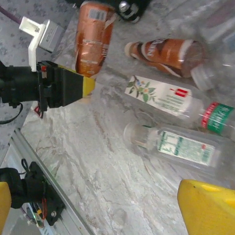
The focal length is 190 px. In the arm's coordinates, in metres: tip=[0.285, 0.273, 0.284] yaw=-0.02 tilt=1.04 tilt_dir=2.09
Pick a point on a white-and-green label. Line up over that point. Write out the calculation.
White-and-green label: at (180, 144)
Going straight down, the gripper lands at: (214, 192)
Offset right in the image ≈ -0.017 m
Offset up in the image ≈ 0.063 m
Image right, in the arm's axes = (cos(yaw), sin(yaw)) = (cos(-0.02), sin(-0.02)) = (1.000, -0.020)
Image up, in the arm's axes = (-sin(yaw), cos(yaw)) = (0.020, 1.000)
Move = offset right * image right + offset up * image up = -0.017 * (1.000, -0.020) + 0.063 * (0.020, 1.000) = (-0.016, 0.063) m
Goal = tip + move = (0.285, 0.273) + (-0.016, 0.063) = (0.269, 0.336) m
Length of the move = sqrt((-0.016)^2 + 0.063^2) = 0.065 m
Lined up before moving (within 0.02 m)? 0.065 >= 0.02, so no
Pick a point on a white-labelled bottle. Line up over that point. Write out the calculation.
White-labelled bottle: at (165, 95)
Going straight down, the gripper lands at: (214, 192)
Offset right in the image ≈ -0.024 m
Offset up in the image ≈ 0.142 m
Image right, in the arm's axes = (cos(yaw), sin(yaw)) = (cos(-0.02), sin(-0.02)) = (1.000, -0.020)
Image up, in the arm's axes = (-sin(yaw), cos(yaw)) = (0.020, 1.000)
Move = offset right * image right + offset up * image up = -0.024 * (1.000, -0.020) + 0.142 * (0.020, 1.000) = (-0.021, 0.142) m
Goal = tip + move = (0.285, 0.273) + (-0.021, 0.142) = (0.264, 0.415) m
Length of the move = sqrt((-0.021)^2 + 0.142^2) = 0.144 m
Lined up before moving (within 0.02 m)? 0.144 >= 0.02, so no
